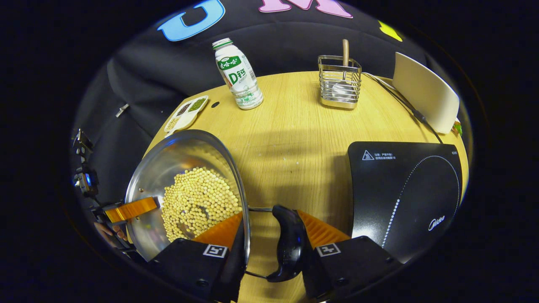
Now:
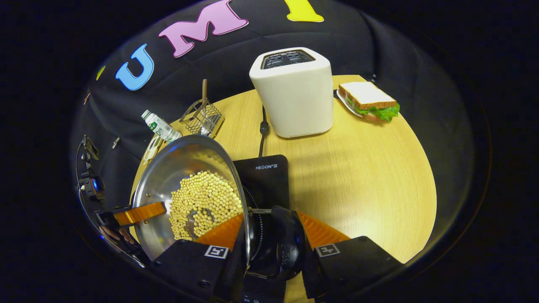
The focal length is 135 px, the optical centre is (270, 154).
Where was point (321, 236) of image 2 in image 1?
on the gripper
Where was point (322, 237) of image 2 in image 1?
on the gripper
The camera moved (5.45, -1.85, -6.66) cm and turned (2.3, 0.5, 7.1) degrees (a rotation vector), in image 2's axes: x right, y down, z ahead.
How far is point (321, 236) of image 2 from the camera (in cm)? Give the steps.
In image 1: it moves with the camera, so can't triangulate
Depth by eye: about 7.6 cm
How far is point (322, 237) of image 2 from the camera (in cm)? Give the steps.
In image 1: it moves with the camera, so can't triangulate
Depth by eye: about 7.5 cm
